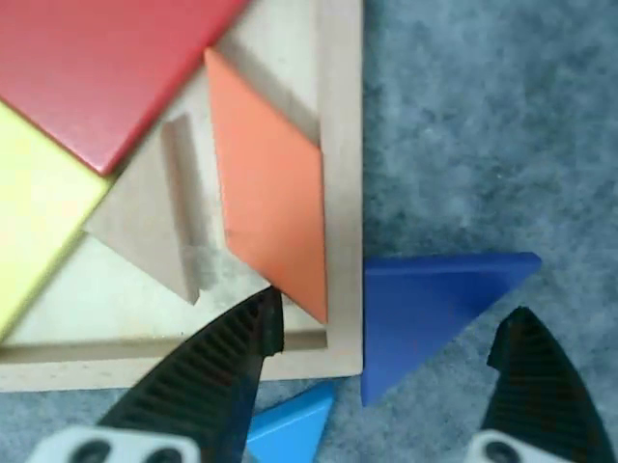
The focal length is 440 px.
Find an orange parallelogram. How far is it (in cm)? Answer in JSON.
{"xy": [265, 202], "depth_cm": 12.0}
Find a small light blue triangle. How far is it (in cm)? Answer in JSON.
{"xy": [290, 429], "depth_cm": 13.7}
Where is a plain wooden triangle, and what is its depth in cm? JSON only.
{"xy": [145, 232], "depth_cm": 12.3}
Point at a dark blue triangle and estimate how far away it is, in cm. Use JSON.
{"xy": [426, 310], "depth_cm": 12.8}
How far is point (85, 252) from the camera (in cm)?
13.1
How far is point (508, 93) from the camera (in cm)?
11.2
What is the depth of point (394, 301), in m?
0.128
